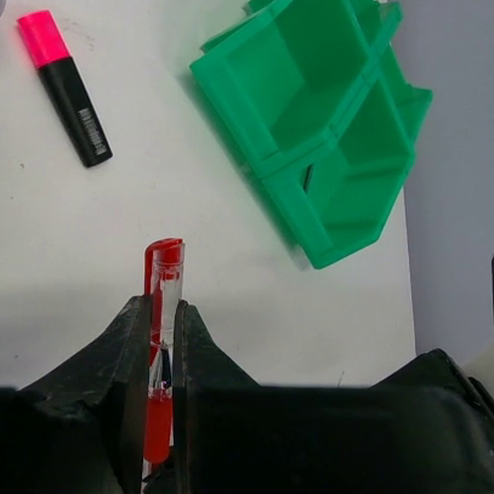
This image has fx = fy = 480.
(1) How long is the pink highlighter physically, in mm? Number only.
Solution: 103
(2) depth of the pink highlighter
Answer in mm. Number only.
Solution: 307
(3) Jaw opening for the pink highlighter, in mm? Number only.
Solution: 25
